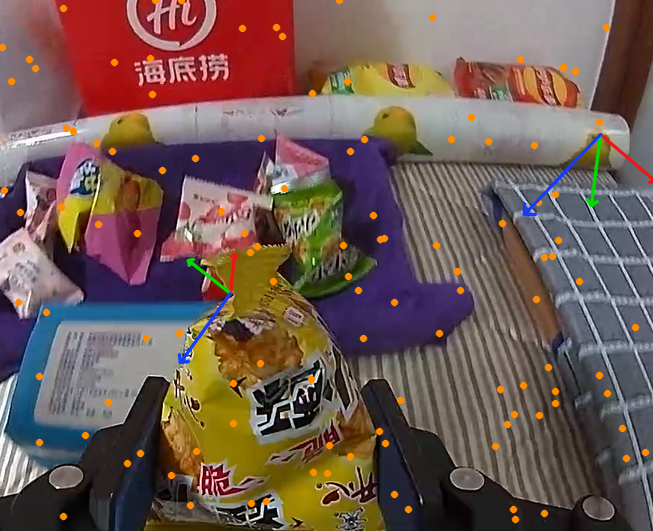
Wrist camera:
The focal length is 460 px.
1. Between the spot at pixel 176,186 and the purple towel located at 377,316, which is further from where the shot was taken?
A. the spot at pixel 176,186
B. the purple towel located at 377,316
A.
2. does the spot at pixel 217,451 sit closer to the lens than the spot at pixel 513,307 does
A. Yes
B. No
A.
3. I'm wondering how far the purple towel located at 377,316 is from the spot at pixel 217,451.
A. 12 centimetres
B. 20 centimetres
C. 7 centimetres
B.
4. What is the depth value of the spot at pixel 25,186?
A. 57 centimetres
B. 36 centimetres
B.
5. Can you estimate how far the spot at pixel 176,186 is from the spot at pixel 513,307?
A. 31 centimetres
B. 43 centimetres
A.
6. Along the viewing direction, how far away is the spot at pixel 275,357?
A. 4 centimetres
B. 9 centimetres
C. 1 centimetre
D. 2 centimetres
B.
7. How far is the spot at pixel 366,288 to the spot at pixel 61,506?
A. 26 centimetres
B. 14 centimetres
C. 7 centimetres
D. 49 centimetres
A.
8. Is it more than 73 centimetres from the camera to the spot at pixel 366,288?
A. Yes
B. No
B.
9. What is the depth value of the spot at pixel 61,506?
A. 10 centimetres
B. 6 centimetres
B.
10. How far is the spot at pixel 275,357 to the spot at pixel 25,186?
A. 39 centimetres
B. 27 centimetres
A.
